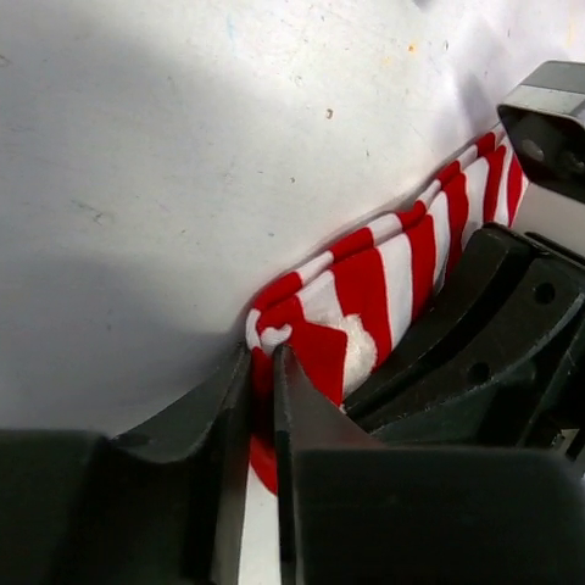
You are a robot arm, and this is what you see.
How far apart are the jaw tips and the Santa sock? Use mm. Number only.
35
